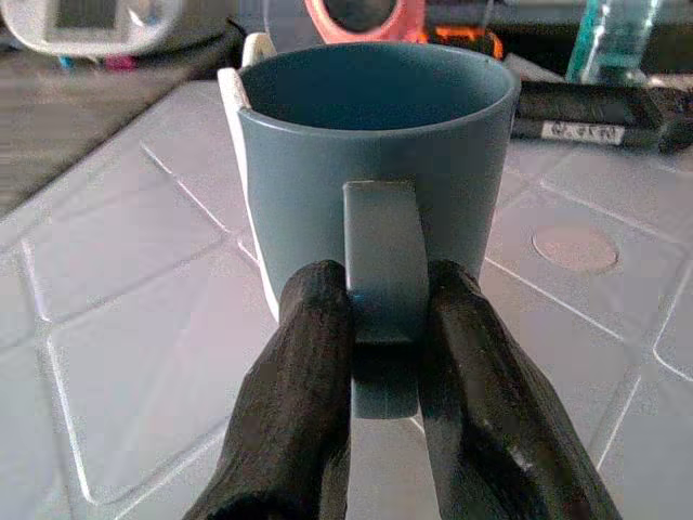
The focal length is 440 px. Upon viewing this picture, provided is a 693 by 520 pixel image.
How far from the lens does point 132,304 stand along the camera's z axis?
0.679ft

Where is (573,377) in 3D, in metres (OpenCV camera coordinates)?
(0.092, 0.049, 0.174)

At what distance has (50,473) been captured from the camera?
5.51 inches

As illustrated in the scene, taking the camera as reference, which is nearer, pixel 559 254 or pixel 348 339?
pixel 348 339

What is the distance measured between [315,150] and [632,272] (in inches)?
8.18

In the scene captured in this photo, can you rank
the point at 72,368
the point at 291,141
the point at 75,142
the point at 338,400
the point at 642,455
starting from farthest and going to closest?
the point at 75,142 > the point at 72,368 > the point at 642,455 > the point at 291,141 > the point at 338,400

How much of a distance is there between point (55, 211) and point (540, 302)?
0.295 m

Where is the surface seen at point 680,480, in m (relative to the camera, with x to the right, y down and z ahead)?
(0.109, 0.073, 0.141)

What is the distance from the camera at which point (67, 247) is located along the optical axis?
0.250 meters

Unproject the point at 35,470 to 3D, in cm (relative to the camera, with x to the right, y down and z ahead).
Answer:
(-9.9, 7.0, 14.1)

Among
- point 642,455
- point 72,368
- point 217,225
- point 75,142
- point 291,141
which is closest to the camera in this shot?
point 291,141

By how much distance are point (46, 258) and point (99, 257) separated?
29 mm

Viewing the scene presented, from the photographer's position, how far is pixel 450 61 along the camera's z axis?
0.156 metres

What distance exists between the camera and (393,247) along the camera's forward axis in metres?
0.082

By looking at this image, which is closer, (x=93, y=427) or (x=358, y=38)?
(x=93, y=427)

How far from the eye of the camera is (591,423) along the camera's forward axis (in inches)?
6.22

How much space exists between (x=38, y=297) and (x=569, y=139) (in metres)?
0.379

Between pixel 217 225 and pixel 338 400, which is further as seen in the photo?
pixel 217 225

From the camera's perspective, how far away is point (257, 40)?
0.529 feet

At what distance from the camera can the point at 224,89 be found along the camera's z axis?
0.120 m

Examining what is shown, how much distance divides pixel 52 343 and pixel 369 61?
0.576 ft

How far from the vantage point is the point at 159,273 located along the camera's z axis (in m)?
0.228

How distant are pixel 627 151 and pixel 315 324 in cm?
38.1
